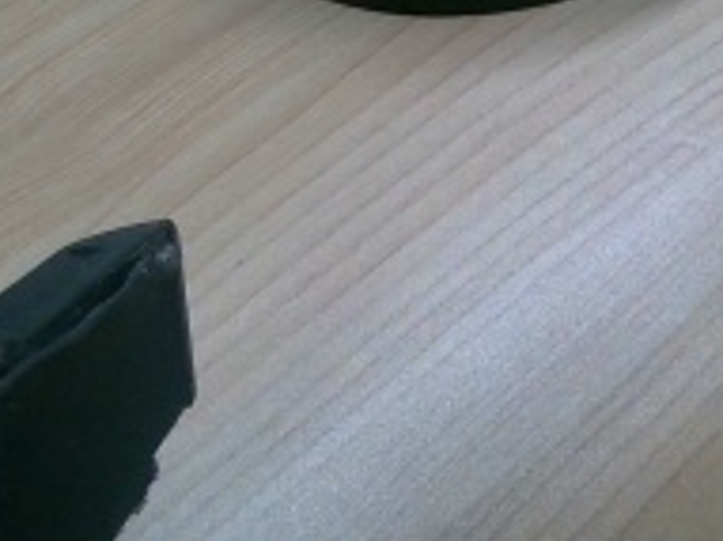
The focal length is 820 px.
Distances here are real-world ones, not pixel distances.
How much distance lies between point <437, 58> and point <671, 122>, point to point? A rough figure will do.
6 cm
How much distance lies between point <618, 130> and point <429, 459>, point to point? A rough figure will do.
8 cm
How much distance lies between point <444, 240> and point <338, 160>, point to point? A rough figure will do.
3 cm
